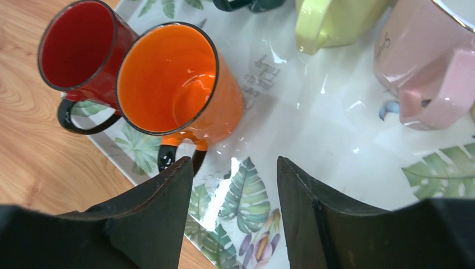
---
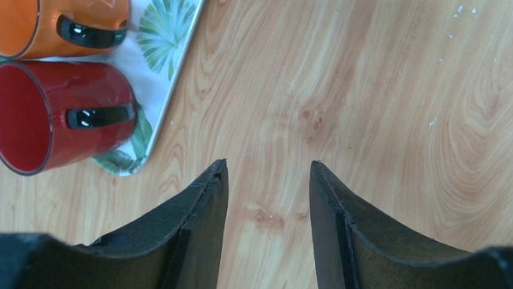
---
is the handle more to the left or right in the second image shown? left
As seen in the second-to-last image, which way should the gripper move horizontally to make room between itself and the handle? right
